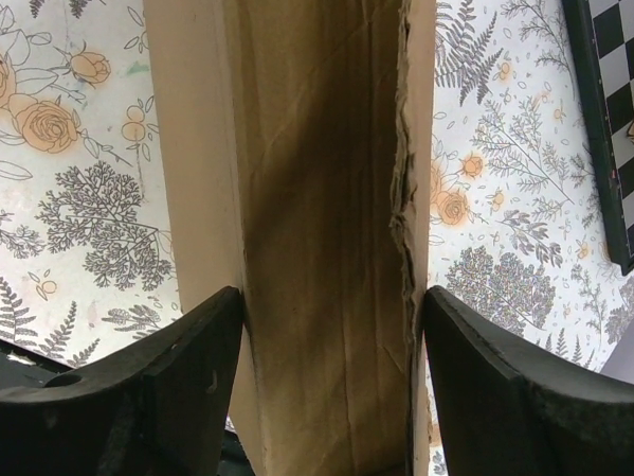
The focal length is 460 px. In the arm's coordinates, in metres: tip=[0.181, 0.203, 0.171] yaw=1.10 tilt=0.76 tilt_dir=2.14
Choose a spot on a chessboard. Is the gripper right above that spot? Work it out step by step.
Chessboard: at (625, 15)
Going straight down, the gripper lands at: (332, 296)
Gap right in the image: about 0.355 m
Gap up in the image: about 0.149 m
Image right, in the arm's axes = (cos(yaw), sin(yaw)) = (cos(1.10), sin(1.10)) = (0.454, 0.891)
Image up, in the arm's axes = (-sin(yaw), cos(yaw)) = (-0.891, 0.454)
Move = gap right * image right + gap up * image up = 0.355 * (0.454, 0.891) + 0.149 * (-0.891, 0.454) = (0.028, 0.384) m
Target = tip + move = (0.181, 0.203) + (0.028, 0.384) = (0.209, 0.587) m
Length of the move = sqrt(0.028^2 + 0.384^2) = 0.385 m
Lined up (within 0.02 m)? 0.385 >= 0.02, so no
